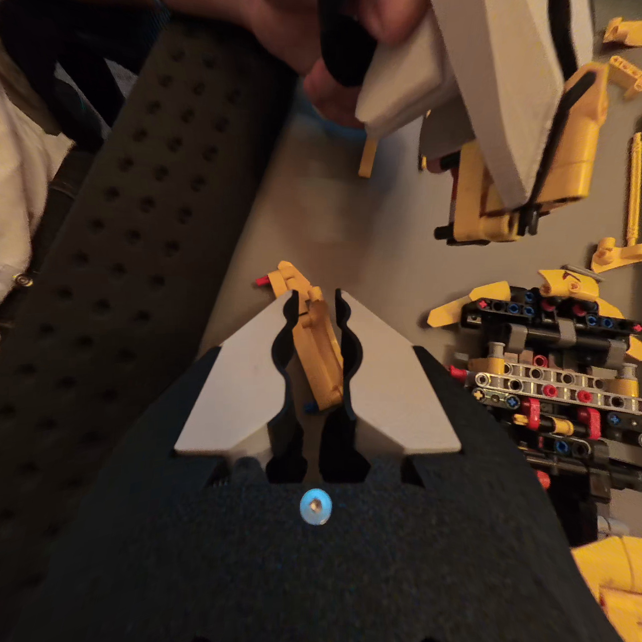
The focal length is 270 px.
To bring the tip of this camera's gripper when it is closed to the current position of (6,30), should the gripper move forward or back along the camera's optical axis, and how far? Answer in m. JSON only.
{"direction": "forward", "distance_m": 0.077}

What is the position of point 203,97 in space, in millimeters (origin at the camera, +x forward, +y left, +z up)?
(169, 74, 140)

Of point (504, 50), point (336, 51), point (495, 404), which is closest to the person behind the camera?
point (504, 50)

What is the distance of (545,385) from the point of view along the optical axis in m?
0.131

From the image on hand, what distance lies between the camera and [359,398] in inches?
2.97

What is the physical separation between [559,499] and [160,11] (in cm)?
40.9

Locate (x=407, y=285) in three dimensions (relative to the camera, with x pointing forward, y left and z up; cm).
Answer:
(17.0, -5.4, 2.2)

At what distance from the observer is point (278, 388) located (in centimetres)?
7.8

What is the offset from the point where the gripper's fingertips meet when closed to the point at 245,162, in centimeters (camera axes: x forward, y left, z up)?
(1.6, 4.6, 8.4)

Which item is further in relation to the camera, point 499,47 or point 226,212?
point 226,212

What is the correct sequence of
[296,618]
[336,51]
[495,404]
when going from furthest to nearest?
[495,404] → [336,51] → [296,618]

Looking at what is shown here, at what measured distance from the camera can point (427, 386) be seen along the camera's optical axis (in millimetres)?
79

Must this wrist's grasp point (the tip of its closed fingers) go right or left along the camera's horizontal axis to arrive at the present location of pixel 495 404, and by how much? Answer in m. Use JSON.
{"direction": "right", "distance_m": 0.086}

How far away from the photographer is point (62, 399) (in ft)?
0.451

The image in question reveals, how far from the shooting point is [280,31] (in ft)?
0.489

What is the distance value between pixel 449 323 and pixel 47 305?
0.734 feet

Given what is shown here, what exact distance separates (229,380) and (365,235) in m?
0.133

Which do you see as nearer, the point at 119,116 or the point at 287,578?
the point at 287,578

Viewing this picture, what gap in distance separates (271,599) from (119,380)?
14.0cm

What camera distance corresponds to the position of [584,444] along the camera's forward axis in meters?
0.120

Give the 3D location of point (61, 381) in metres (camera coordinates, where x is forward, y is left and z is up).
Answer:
(0.139, 0.134, -0.031)

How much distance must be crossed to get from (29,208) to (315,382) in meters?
0.248

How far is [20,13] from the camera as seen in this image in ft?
0.736

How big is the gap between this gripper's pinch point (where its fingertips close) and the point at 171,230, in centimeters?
9.2

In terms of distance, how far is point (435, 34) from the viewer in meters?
0.078

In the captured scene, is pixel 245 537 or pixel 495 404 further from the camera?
pixel 495 404

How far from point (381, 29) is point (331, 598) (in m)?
0.142
